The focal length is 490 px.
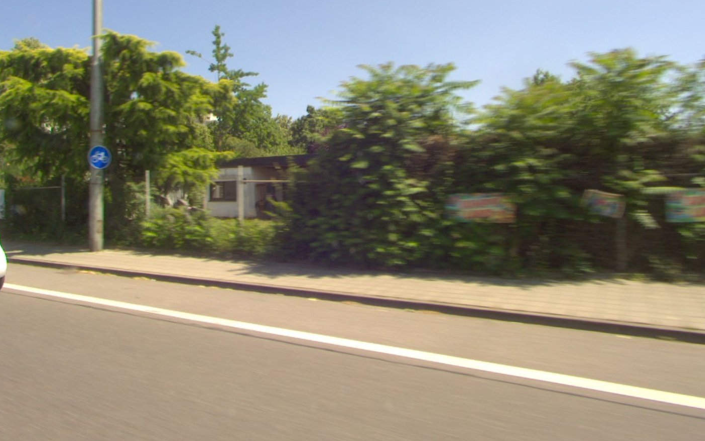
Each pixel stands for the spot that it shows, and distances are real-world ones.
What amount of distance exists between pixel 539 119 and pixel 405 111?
253 cm

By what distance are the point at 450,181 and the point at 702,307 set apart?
4145mm

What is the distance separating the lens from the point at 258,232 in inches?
447

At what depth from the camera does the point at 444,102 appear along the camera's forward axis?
939cm

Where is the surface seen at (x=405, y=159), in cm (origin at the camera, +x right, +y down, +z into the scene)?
(105, -117, 984)

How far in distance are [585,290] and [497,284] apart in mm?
1308

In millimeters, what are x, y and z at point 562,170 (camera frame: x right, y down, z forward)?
(4005, -922, 9758)

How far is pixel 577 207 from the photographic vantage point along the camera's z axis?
29.1 feet

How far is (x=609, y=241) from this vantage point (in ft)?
30.6

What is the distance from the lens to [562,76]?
10661 millimetres

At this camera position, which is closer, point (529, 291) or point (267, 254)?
point (529, 291)

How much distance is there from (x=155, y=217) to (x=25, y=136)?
603 centimetres

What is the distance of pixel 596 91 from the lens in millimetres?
8493

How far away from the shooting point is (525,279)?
8987 millimetres

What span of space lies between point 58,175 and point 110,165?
1.80 m

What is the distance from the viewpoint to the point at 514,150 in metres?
9.12

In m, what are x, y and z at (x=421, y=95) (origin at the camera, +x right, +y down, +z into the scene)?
(1.38, -2.42, 9.99)

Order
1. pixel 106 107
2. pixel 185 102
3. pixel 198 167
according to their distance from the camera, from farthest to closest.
pixel 198 167 > pixel 185 102 > pixel 106 107

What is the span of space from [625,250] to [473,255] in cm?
255

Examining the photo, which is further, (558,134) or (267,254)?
(267,254)

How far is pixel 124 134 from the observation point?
13.6m

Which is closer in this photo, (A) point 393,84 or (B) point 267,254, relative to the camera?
(A) point 393,84

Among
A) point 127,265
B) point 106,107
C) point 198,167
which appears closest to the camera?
point 127,265
